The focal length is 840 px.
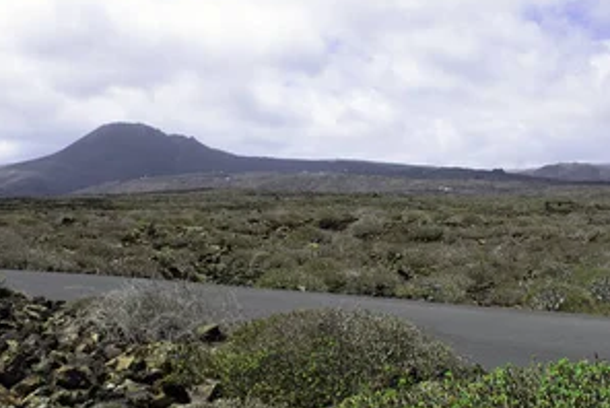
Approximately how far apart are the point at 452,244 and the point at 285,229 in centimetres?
732

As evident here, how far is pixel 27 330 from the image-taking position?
459 inches

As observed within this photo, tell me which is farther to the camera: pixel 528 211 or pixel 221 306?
pixel 528 211

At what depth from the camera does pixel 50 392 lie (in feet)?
28.1

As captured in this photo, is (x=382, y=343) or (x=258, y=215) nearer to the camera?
(x=382, y=343)

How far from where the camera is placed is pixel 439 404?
3.77 meters

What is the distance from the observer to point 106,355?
1012cm

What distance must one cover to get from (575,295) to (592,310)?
0.78 meters

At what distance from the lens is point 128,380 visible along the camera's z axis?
29.4 ft

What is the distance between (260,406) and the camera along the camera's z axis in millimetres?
6812

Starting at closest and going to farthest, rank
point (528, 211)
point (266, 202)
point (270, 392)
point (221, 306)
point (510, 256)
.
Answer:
point (270, 392) < point (221, 306) < point (510, 256) < point (528, 211) < point (266, 202)

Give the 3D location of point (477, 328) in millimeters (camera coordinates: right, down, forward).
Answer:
(2579, 1871, 12395)

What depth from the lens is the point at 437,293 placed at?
58.7ft

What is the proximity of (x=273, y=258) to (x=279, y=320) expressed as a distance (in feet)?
45.7

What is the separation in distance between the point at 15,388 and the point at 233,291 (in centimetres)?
815

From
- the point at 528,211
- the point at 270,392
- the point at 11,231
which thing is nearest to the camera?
the point at 270,392

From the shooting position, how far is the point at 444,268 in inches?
845

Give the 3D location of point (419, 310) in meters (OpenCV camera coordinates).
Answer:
(2.01, 1.87, 14.60)

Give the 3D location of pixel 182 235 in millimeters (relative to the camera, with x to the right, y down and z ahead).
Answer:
(-4340, 1155, 30264)

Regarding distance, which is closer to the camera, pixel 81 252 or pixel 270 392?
pixel 270 392

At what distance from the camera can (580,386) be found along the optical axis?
353 centimetres

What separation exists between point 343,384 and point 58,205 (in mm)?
56246

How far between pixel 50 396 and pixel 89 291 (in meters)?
8.47
